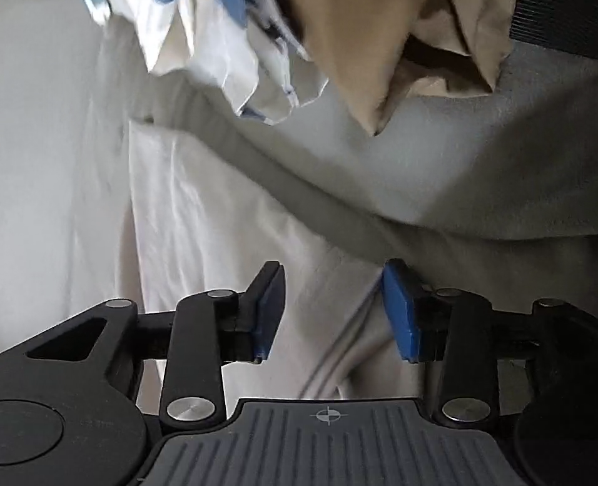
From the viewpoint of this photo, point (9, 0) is 394 millimeters away.
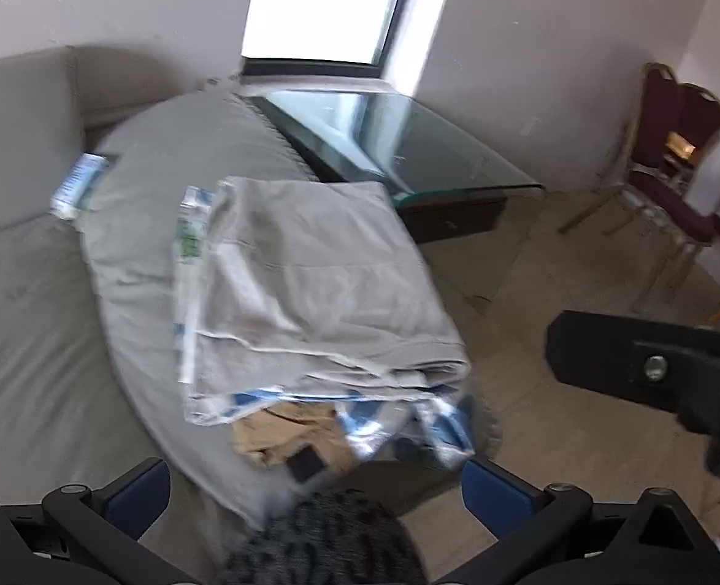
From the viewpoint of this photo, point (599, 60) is 1506 millimeters away.
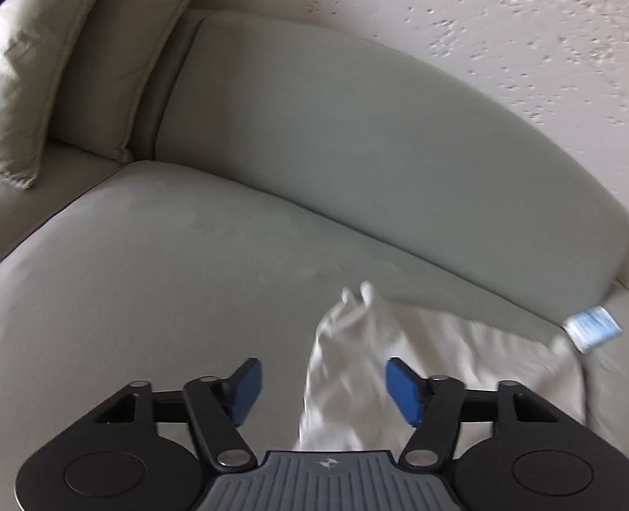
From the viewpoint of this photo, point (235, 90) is 467 millimeters away.
